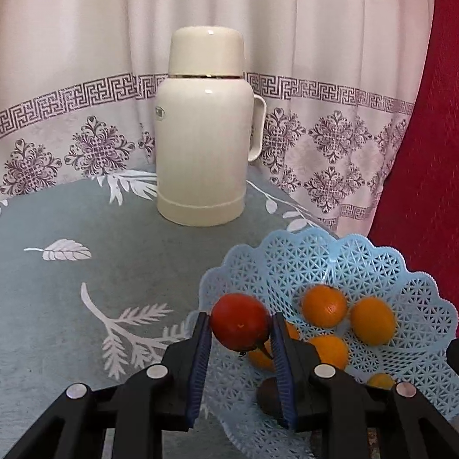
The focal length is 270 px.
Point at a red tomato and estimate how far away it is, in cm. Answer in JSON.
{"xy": [240, 322], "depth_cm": 11.3}
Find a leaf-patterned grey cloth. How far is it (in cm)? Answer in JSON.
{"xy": [67, 284], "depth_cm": 23.7}
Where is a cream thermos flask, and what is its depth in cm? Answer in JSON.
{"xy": [208, 115], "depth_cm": 26.4}
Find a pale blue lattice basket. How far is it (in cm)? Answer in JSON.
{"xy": [276, 272], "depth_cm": 24.3}
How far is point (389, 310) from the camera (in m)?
0.20
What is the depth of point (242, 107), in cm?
27.7
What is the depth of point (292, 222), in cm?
34.4
